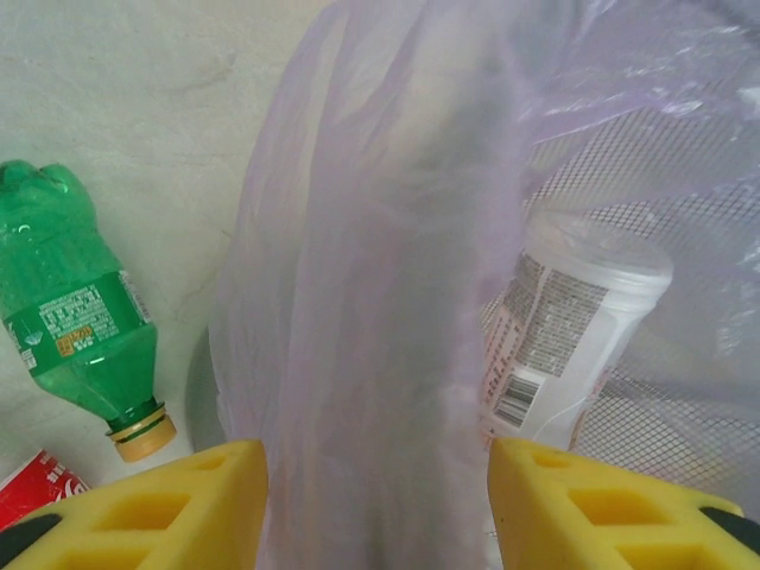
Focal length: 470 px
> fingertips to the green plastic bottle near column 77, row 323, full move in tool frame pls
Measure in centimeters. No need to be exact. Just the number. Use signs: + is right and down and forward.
-14, 4, 13
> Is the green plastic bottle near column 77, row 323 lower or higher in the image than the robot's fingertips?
Higher
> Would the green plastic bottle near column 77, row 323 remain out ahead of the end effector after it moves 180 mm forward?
Nope
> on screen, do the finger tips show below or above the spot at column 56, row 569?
Above
